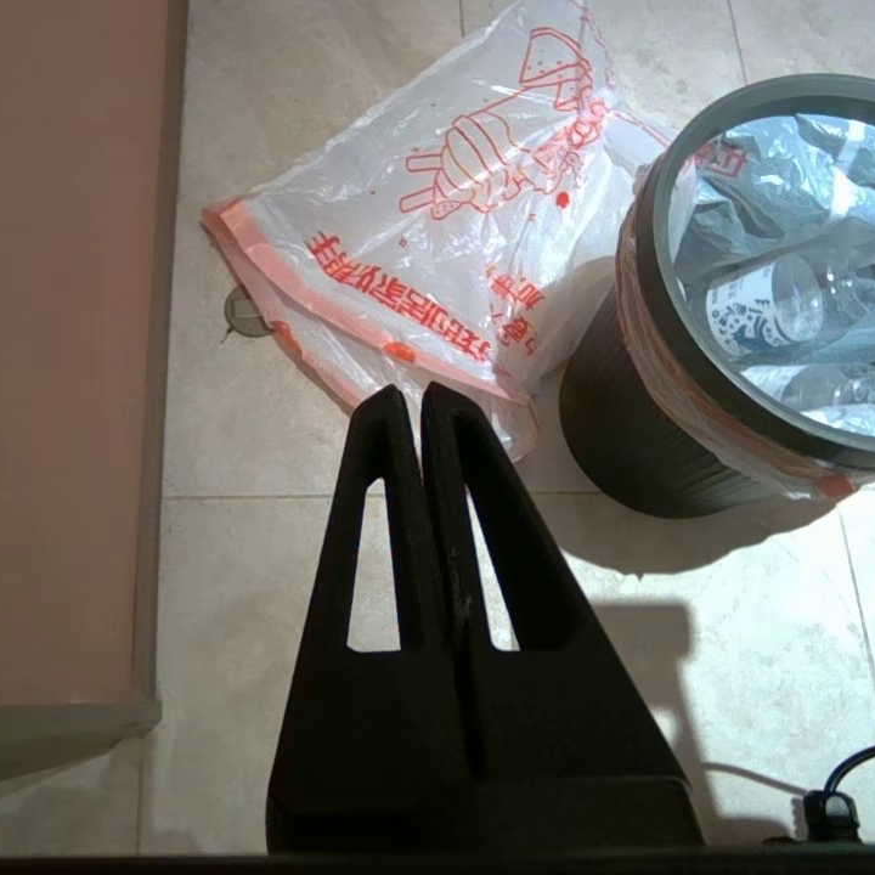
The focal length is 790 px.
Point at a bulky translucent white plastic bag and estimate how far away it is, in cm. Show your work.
Position in the image: (421, 250)
Opposite edges: (311, 367), (665, 131)
Span in pixels = √((665 − 311)² + (367 − 131)²) = 425 px
Physical span ≈ 41.2 cm
Depth = focal length × physical span ÷ span in pixels = 790 × 41.2 ÷ 425 = 76.6 cm
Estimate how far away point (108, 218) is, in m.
0.56
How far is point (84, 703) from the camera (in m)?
0.48
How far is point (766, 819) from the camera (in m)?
0.63
